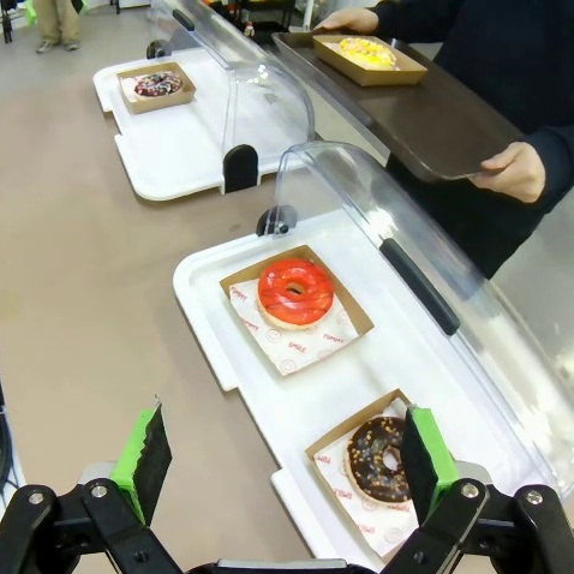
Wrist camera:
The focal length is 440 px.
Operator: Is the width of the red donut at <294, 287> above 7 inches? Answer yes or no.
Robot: no
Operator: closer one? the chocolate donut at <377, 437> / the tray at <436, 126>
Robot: the chocolate donut
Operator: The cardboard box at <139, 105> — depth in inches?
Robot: 28.0 inches
